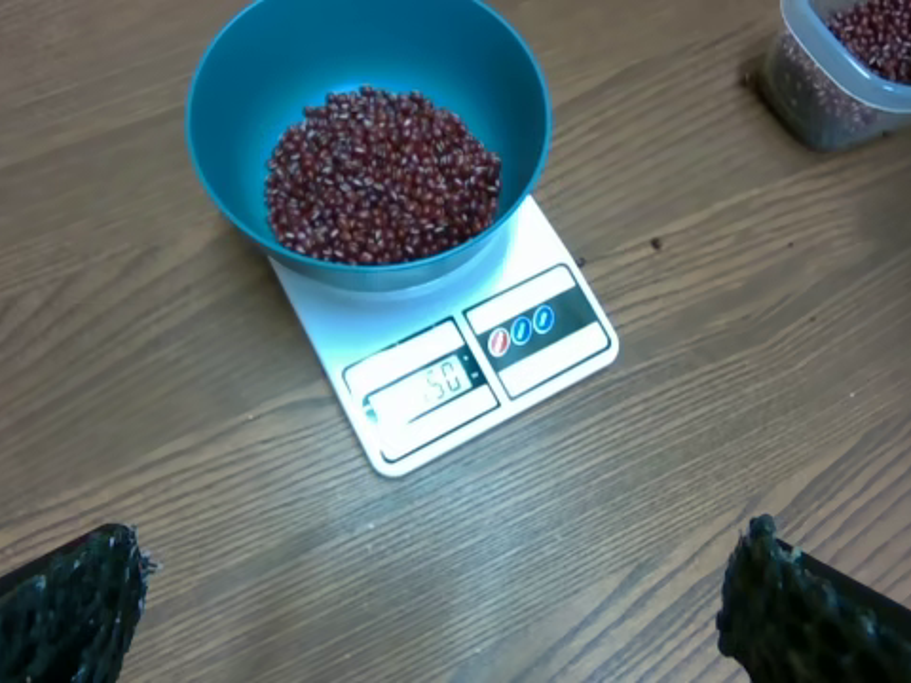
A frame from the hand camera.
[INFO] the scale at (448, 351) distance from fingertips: 23.8 cm
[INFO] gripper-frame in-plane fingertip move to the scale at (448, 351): right: 0.2 cm, down: 7.8 cm
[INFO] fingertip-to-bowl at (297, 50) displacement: left: 7.8 cm, up: 6.8 cm, forward: 29.0 cm
